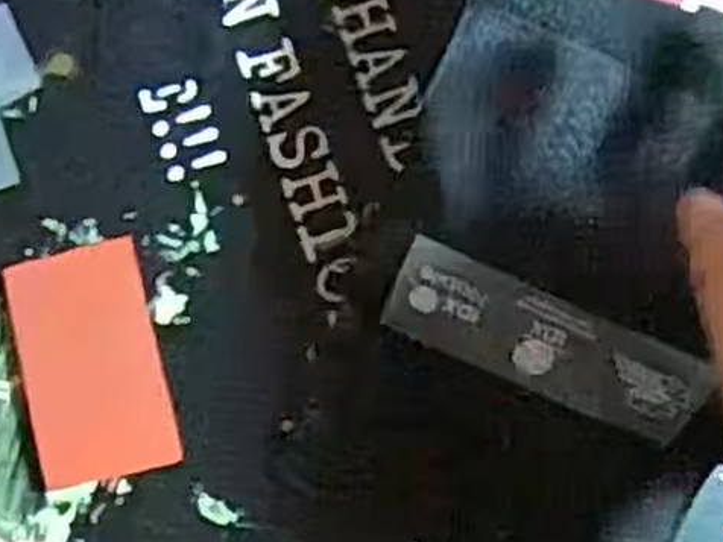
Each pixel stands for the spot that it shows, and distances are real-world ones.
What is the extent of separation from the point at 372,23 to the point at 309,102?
41 mm

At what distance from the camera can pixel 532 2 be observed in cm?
37.0

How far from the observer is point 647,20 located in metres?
0.374

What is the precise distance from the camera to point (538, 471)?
0.391 m

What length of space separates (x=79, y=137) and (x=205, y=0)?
0.240 ft

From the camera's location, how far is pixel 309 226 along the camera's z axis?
1.339 feet

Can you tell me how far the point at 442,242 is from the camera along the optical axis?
14.29 inches

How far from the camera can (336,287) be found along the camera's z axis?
40.2 cm

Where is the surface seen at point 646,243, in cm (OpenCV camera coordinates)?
(9.6, -0.9, 36.5)

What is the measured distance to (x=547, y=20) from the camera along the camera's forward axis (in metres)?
0.370

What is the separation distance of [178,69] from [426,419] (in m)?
0.166

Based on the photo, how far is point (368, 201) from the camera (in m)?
0.409

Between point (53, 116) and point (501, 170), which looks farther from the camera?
point (53, 116)

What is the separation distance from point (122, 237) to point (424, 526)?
156 mm

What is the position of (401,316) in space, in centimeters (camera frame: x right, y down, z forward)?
(1.4, 1.6, 37.4)

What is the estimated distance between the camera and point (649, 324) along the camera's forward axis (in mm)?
362

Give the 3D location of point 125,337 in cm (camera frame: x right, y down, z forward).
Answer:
(-8.9, 2.5, 40.1)

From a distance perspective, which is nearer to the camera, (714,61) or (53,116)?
(714,61)

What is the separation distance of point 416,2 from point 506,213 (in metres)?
0.109

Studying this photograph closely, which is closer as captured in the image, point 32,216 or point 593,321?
point 593,321

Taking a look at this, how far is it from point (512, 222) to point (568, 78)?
54 mm
